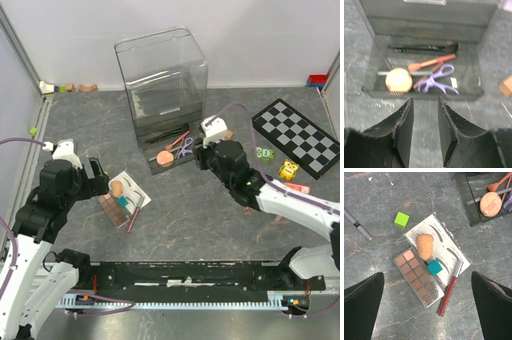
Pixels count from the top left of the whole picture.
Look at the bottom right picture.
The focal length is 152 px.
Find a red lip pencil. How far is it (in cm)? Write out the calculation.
Pixel: (449, 289)
Opposite edges: (439, 316), (460, 260)
Span in the image = √((460 - 439)² + (316 - 260)²) = 60 px
True span ≈ 13.2 cm
Depth = focal length × true span / span in the image = 152 × 13.2 / 60 = 33.4 cm
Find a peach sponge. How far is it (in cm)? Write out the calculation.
Pixel: (424, 245)
Opposite edges: (424, 233), (424, 260)
Span in the image = 260 - 233 = 27 px
True span ≈ 5.7 cm
Depth = focal length × true span / span in the image = 152 × 5.7 / 27 = 32.1 cm
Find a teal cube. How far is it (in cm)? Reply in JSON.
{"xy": [434, 267], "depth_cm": 32.1}
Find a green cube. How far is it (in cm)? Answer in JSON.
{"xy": [401, 219], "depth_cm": 31.5}
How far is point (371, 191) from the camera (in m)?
0.331
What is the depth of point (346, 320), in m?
0.081
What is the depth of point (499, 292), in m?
0.092
